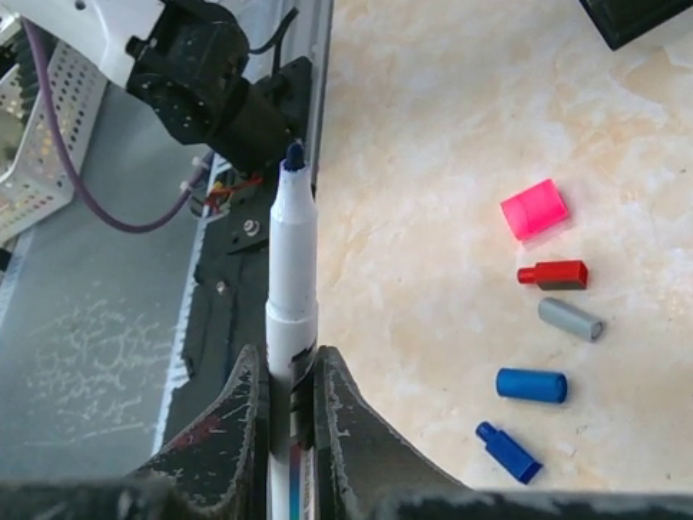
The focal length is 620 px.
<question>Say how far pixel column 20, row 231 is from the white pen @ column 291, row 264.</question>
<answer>about 82.3cm</answer>
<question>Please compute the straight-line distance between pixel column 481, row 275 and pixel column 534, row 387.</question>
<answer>about 8.3cm</answer>
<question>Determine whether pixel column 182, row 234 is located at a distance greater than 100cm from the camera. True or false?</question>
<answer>false</answer>
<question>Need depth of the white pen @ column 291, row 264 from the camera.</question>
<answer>about 10.6cm</answer>
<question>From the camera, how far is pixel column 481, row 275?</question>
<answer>about 36.3cm</answer>
